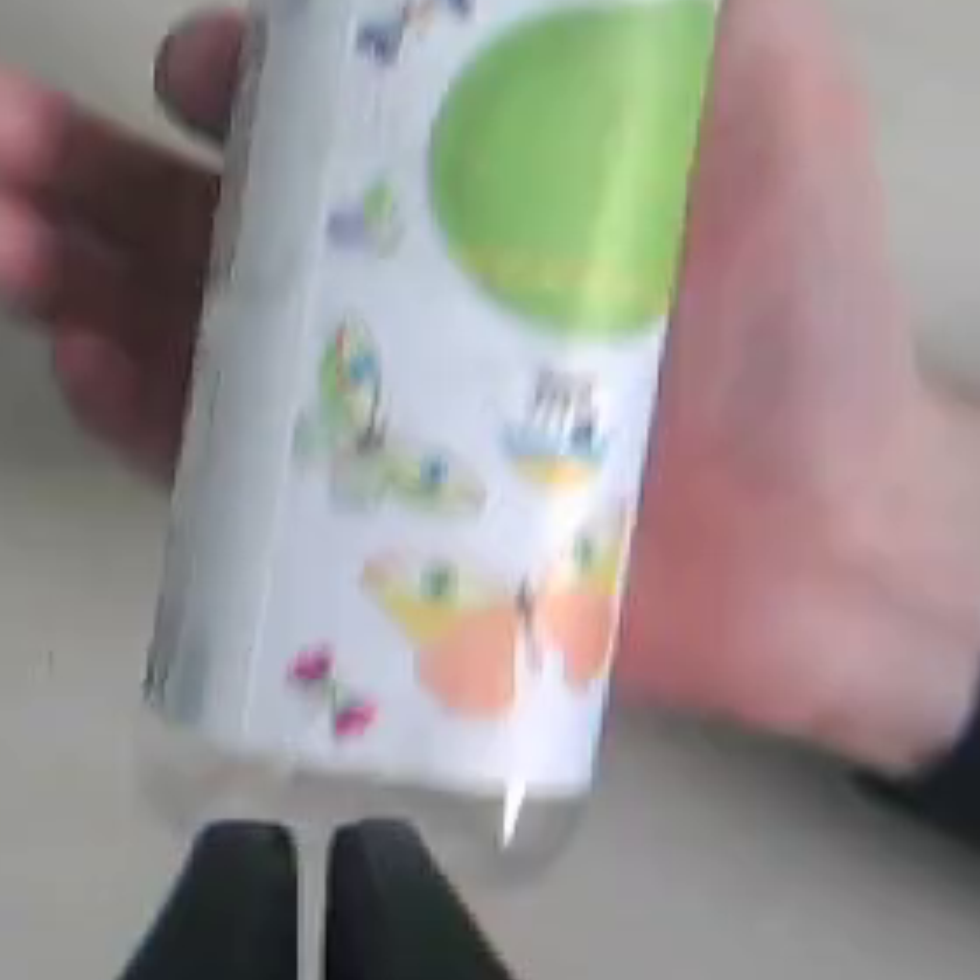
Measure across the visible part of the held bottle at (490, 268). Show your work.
Physical span ≈ 5.1 cm
Edge pixels: (219, 227), (672, 296)
Span in the image = √((672 - 219)² + (296 - 227)²) = 458 px
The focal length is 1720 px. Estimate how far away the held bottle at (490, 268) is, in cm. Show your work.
Depth = focal length × physical span / span in the image = 1720 × 5.1 / 458 = 19.2 cm
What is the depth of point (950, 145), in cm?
36.3
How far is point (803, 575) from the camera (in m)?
0.249
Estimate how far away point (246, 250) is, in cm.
19.1
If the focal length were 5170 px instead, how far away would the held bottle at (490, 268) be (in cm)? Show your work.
Depth = focal length × physical span / span in the image = 5170 × 5.1 / 458 = 57.6 cm
